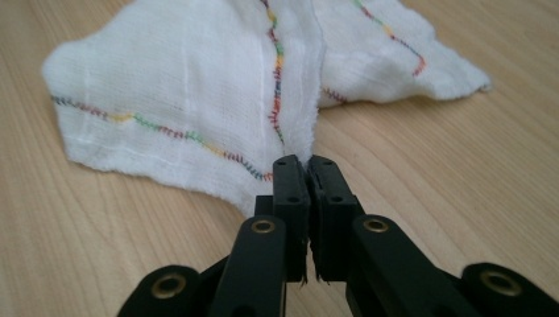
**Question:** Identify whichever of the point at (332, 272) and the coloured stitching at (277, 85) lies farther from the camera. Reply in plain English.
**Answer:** Farther: the coloured stitching at (277, 85)

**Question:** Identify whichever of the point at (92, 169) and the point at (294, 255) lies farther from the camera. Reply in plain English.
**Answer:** Farther: the point at (92, 169)

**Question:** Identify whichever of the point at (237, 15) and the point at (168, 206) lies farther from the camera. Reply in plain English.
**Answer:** Farther: the point at (237, 15)

